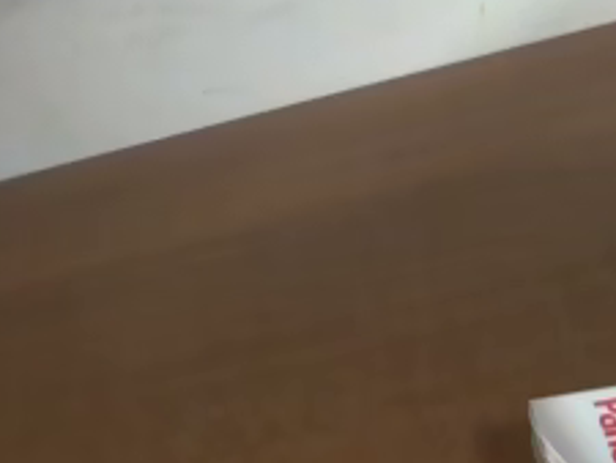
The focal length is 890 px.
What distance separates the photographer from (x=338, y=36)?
61.7cm

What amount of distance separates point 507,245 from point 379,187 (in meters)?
0.101

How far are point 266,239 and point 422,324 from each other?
124 millimetres

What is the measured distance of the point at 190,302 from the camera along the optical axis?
1.497 feet

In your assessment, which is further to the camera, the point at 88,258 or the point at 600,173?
the point at 88,258

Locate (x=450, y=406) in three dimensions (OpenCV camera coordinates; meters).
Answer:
(0.056, 0.068, 0.348)

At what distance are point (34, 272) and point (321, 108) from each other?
0.224 m

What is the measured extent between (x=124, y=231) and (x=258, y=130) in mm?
128

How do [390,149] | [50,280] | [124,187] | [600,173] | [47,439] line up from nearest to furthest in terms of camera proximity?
[47,439]
[600,173]
[50,280]
[390,149]
[124,187]

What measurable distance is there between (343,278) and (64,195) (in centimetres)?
24.8

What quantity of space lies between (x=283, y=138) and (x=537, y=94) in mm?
168

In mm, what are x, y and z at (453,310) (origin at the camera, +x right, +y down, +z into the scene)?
(65, 35, 396)

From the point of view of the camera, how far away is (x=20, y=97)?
0.628 meters

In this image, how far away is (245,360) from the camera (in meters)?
0.404

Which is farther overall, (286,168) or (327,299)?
(286,168)

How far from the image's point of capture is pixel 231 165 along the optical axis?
0.579m

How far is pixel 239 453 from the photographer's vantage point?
0.355 m

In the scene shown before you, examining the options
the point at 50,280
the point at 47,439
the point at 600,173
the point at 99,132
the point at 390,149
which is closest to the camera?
the point at 47,439

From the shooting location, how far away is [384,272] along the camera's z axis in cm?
43.4

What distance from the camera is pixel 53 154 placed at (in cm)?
65.2

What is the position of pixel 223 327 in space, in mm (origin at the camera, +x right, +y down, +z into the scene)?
(-40, 46, 431)

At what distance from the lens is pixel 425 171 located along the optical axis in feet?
1.668

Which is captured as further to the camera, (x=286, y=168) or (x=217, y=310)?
(x=286, y=168)
